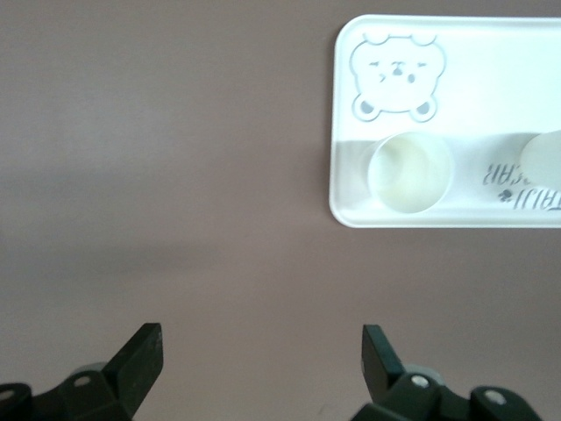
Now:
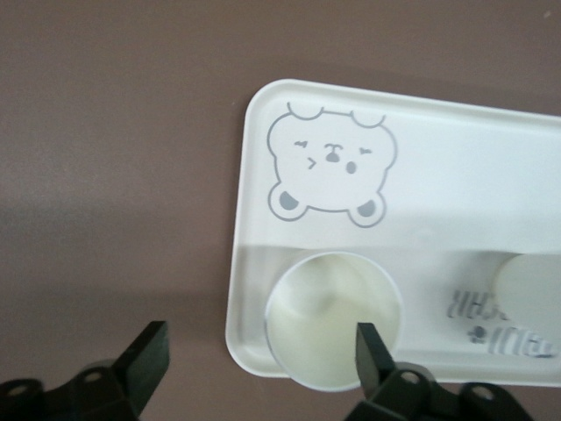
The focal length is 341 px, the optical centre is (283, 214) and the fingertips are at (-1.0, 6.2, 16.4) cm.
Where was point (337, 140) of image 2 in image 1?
[401, 58]
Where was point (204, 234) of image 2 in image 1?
[310, 136]
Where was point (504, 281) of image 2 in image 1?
[527, 154]
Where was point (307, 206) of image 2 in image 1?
[380, 110]
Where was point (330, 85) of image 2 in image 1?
[395, 15]
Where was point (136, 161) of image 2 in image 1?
[252, 92]
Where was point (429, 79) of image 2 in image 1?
out of view
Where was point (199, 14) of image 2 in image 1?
out of view
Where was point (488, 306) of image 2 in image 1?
[515, 174]
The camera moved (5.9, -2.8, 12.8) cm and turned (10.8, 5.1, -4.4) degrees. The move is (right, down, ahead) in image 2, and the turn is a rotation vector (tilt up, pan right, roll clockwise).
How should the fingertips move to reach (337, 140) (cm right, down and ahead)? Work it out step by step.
Same point in image 1: (401, 58)
Lens distortion: small
Corrected for the turn = (401, 58) rotated by (-10.8, -5.1, 4.4) degrees = (370, 141)
Parallax in x = 370 - 337 = 33 px
Pixels from centre = 370 - 283 = 87 px
Depth = (focal length · move right - pixels from centre · move ahead) / parallax = (341 · 5.9 - 87 · 12.8) / 33 = (2011.9 - 1113.6) / 33 = 898.3 / 33 = 27.2 cm
Right of the camera = (x - centre x) · depth / focal length = (337 - 283) · 27.2 / 341 = 4.3 cm
Down from the camera = (y - centre y) · depth / focal length = (140 - 214) · 27.2 / 341 = -5.9 cm
Offset = (right, down, depth) - fingertips = (4.3, -5.9, 27.2) - (-1.0, 6.2, 16.4) = (5.3, -12.1, 10.8) cm
Would the fingertips close on that exact spot? no
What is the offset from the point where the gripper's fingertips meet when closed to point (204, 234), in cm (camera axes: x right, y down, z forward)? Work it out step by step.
Same point in image 1: (310, 136)
Lens distortion: small
Corrected for the turn = (310, 136) rotated by (-10.8, -5.1, 4.4) degrees = (283, 203)
Parallax in x = 283 - 204 = 79 px
Pixels from centre = 283 - 283 = 0 px
Depth = (focal length · move right - pixels from centre · move ahead) / parallax = (341 · 5.9 - 0 · 12.8) / 79 = (2011.9 - 0) / 79 = 2011.9 / 79 = 25.5 cm
Right of the camera = (x - centre x) · depth / focal length = (204 - 283) · 25.5 / 341 = -5.9 cm
Down from the camera = (y - centre y) · depth / focal length = (234 - 214) · 25.5 / 341 = 1.5 cm
Offset = (right, down, depth) - fingertips = (-5.9, 1.5, 25.5) - (-1.0, 6.2, 16.4) = (-4.9, -4.7, 9.1) cm
Would the fingertips close on that exact spot? no
